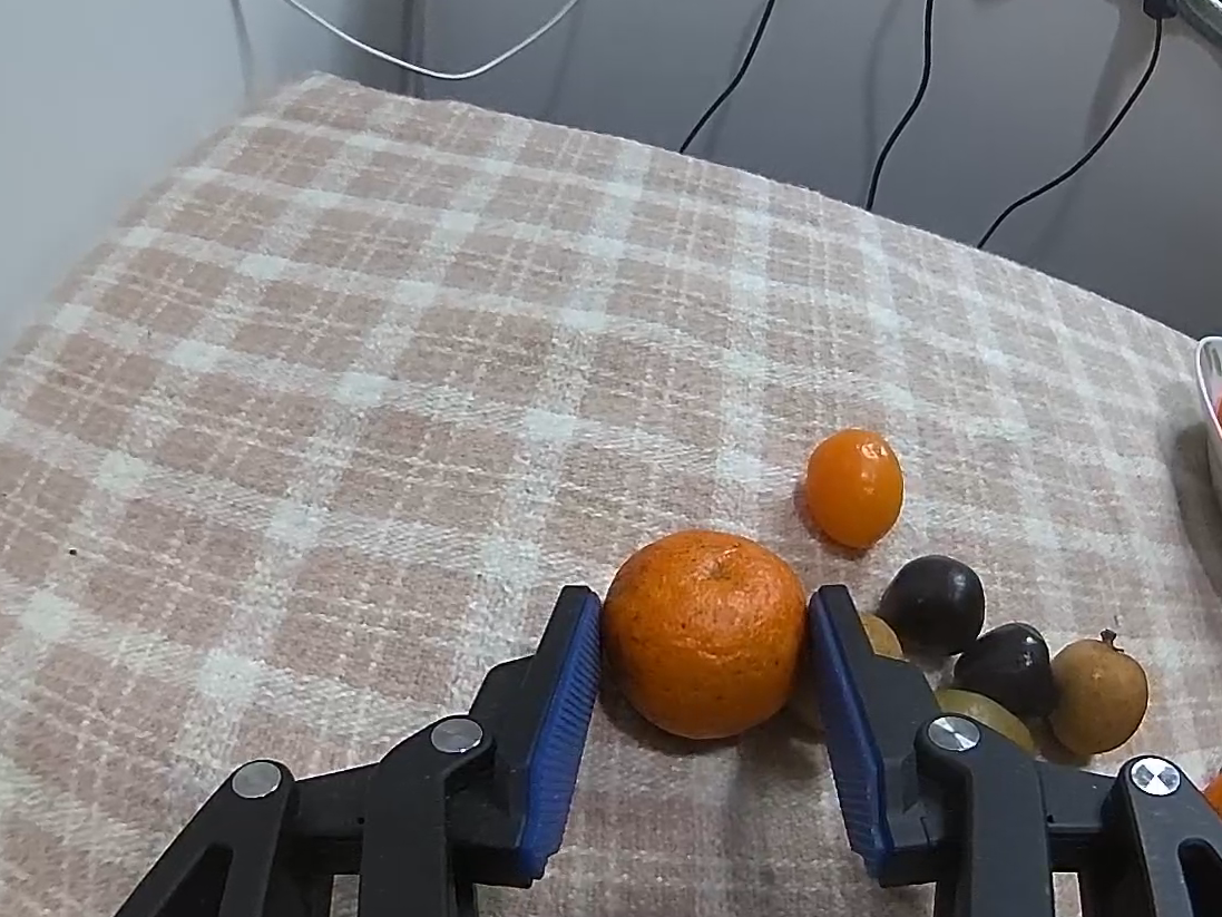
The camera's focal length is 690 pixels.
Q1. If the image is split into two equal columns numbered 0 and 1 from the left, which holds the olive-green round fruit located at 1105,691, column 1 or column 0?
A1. Column 1.

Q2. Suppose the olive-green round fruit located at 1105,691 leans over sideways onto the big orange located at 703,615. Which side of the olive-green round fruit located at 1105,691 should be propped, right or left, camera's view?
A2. Left.

